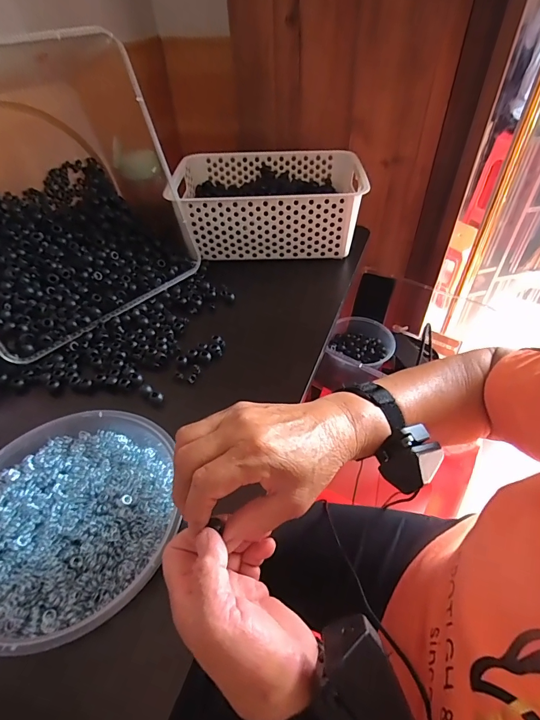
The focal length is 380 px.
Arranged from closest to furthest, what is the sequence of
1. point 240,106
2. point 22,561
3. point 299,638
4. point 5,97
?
point 299,638 < point 22,561 < point 5,97 < point 240,106

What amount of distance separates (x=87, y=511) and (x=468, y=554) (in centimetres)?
30.0

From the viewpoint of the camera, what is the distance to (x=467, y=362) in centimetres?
35.5

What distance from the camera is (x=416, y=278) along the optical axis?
102.1cm

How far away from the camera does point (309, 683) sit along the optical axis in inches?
8.08

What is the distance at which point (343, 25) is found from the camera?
647 mm

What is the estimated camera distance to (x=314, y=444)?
25.9cm

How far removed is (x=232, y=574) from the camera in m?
0.27

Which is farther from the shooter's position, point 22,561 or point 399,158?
point 399,158

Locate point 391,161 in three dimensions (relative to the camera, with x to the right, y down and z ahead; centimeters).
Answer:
(23.5, -38.6, 73.2)

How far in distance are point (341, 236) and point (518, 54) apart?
1.076 ft

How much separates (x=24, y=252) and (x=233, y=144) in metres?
0.67

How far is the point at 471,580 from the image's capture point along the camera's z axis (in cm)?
23.5

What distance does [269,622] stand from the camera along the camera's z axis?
0.22 metres

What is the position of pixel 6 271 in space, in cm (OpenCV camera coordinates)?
(-32.9, -11.0, 47.2)

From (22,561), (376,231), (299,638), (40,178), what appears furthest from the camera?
(376,231)

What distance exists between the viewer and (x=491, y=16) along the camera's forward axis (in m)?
0.70

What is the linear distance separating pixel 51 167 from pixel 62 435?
1.326ft

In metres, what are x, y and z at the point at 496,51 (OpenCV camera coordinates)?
(0.478, -0.652, 0.795)

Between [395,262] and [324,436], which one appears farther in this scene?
[395,262]

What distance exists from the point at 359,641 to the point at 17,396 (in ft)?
1.49

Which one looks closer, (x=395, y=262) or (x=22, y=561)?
(x=22, y=561)

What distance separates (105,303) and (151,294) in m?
0.06
